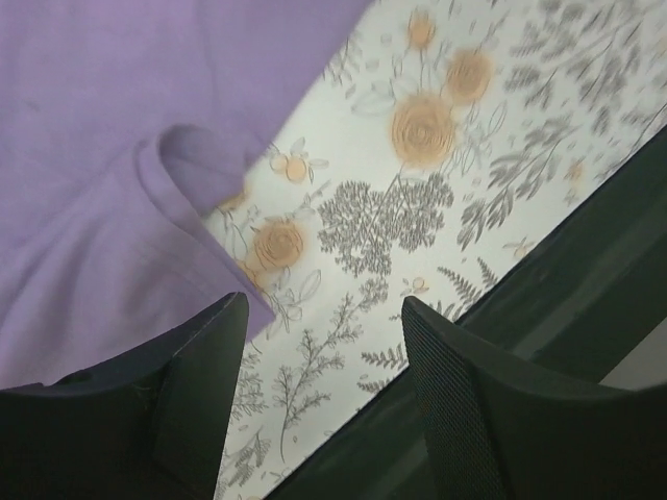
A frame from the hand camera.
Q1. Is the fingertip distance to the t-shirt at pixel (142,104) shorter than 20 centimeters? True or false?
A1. true

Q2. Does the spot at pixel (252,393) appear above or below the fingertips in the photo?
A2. below

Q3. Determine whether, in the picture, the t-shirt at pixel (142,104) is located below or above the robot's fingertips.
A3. above

